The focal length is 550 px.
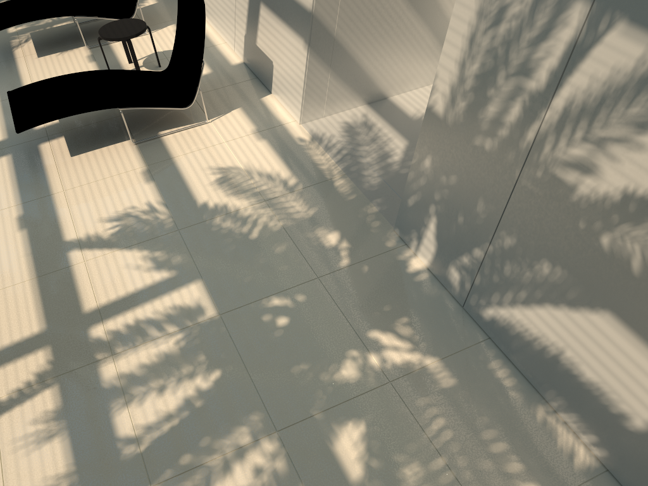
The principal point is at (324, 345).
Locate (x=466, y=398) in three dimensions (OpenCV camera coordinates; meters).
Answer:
(0.92, 0.35, 3.57)

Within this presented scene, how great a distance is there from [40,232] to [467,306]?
3759 mm

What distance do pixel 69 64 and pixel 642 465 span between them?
25.3 feet

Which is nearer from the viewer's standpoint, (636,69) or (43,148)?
(636,69)

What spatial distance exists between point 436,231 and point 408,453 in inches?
68.2

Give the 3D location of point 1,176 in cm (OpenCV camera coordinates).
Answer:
(-323, -169, 552)

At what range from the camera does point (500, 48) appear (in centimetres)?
321

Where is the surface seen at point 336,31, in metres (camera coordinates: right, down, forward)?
(0.12, -3.01, 5.28)

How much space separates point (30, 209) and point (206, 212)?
169 centimetres

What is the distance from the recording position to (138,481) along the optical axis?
132 inches

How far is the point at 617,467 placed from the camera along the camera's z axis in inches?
124

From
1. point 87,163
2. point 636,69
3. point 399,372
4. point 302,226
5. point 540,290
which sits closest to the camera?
point 636,69

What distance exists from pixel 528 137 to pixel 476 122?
1.49 ft

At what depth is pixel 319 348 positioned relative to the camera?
391 cm

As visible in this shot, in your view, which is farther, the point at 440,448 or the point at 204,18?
the point at 204,18

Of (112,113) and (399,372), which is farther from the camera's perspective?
(112,113)

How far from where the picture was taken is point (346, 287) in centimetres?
427

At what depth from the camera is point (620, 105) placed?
2.65 metres

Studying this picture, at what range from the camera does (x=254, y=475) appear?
3.32 meters

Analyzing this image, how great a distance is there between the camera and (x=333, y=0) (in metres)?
5.07

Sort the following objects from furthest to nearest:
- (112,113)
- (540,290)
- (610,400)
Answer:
(112,113)
(540,290)
(610,400)

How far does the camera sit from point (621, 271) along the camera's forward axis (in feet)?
9.32

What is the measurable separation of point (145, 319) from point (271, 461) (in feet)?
5.23
